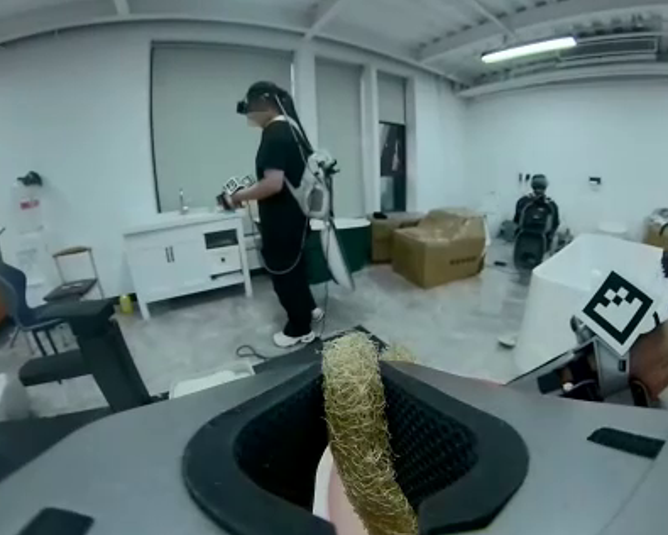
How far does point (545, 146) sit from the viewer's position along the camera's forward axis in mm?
3116

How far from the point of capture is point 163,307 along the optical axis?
2152 mm

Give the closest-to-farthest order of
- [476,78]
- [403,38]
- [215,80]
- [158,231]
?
[158,231] < [215,80] < [403,38] < [476,78]

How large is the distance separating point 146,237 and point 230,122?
1.523 meters

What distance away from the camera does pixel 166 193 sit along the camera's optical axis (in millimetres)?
2298

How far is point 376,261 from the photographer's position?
3.048 m

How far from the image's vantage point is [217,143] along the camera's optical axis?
7.915 ft

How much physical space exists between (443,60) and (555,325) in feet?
13.497

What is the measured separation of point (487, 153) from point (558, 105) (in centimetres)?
150.6

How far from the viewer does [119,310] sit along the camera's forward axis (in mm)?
2038

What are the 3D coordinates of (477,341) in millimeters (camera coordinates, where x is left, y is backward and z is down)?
(-998, -1637, 537)

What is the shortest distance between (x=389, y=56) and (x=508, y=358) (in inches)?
155.90

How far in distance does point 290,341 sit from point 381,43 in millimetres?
3609

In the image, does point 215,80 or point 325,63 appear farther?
point 325,63

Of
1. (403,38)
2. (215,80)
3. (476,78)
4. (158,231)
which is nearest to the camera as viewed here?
(158,231)

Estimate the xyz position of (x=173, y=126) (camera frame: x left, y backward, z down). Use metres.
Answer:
(1.659, -2.136, -1.392)

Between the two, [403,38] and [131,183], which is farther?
[403,38]

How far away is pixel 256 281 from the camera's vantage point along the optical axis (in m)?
2.703

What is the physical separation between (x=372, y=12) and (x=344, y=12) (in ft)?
1.067

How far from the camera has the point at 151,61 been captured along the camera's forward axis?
1.789 metres

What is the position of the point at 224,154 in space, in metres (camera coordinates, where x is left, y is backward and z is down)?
(1.201, -2.486, -1.190)

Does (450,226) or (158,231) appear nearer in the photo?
(158,231)

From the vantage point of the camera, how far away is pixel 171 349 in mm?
1621
